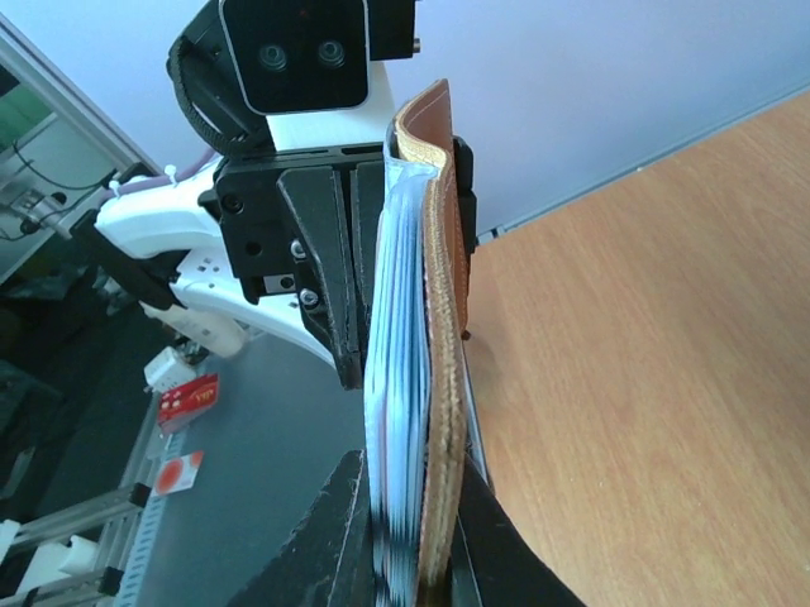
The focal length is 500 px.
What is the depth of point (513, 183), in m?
0.722
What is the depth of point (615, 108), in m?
0.648
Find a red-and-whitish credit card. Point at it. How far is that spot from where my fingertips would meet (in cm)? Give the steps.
Where the fingertips would meet: pixel (404, 476), depth ≈ 9.5 cm
Red-and-whitish credit card: pixel (186, 401), depth ≈ 75.9 cm
Ahead = object depth - fingertip depth = 75.9 - 9.5 = 66.4 cm
Right of the fingertips ≈ -33.0 cm
Down from the fingertips ≈ 12.2 cm
Distance = sqrt(ahead^2 + right^2 + down^2) = sqrt(66.4^2 + (-33.0)^2 + 12.2^2) = 75.1 cm
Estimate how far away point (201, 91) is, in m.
0.227
